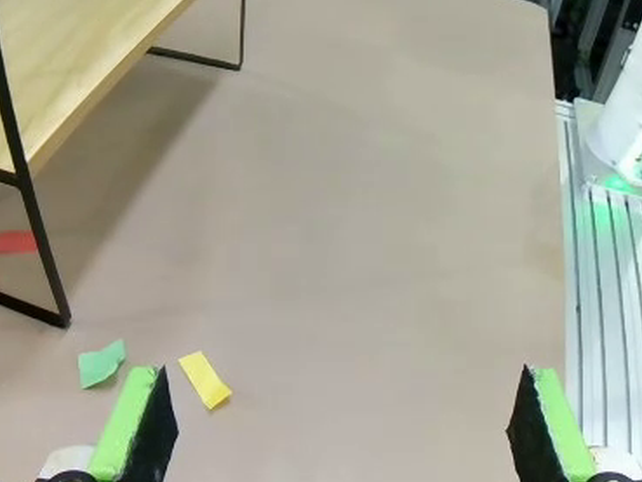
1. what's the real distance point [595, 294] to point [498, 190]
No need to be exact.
Approx. 23 cm.
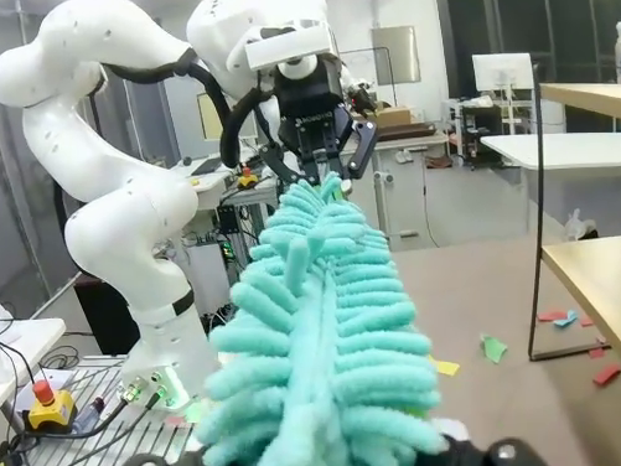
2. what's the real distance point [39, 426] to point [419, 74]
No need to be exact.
Approx. 605 cm.
